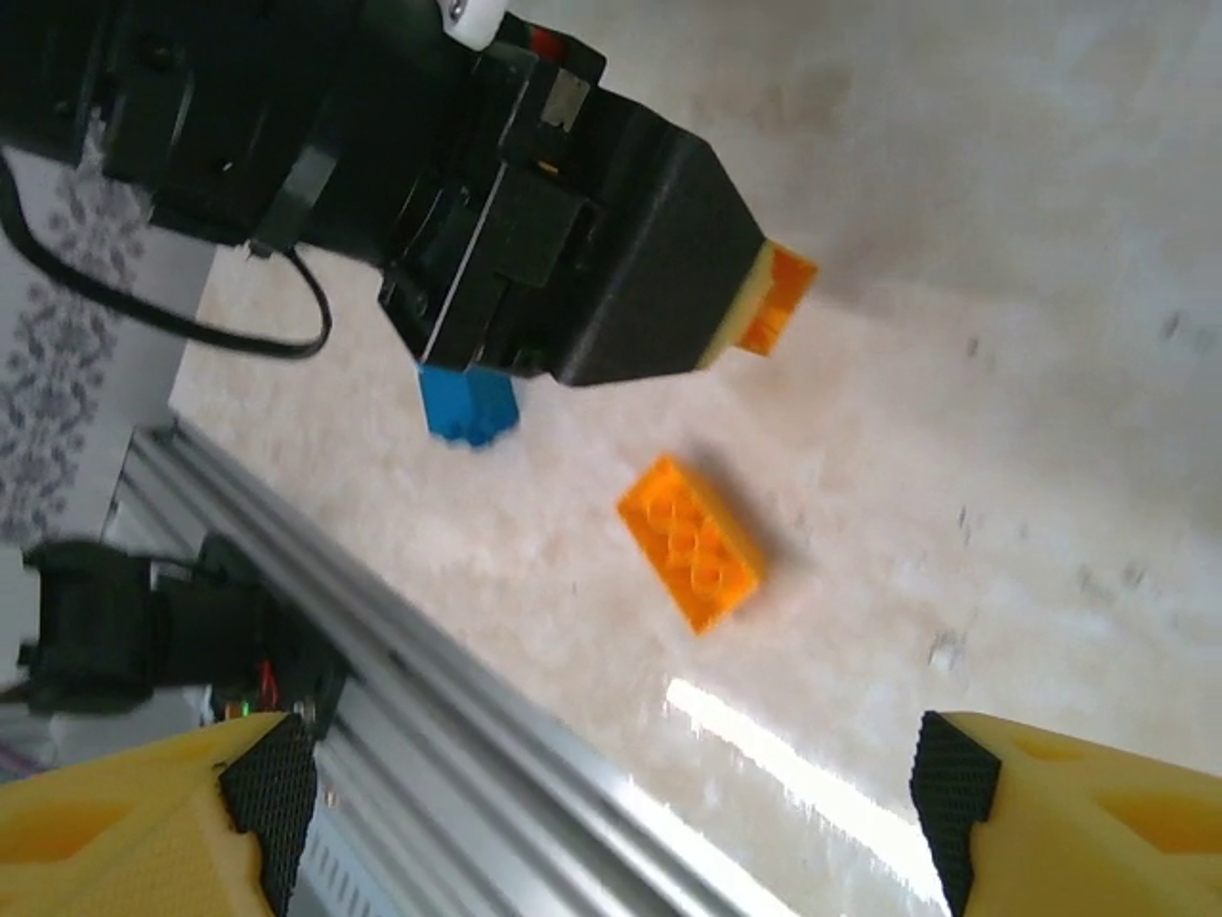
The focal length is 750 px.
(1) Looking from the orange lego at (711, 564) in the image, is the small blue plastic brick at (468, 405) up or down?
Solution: Up.
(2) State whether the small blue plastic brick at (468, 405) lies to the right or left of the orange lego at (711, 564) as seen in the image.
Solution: Left.
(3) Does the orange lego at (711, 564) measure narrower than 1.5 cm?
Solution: No.
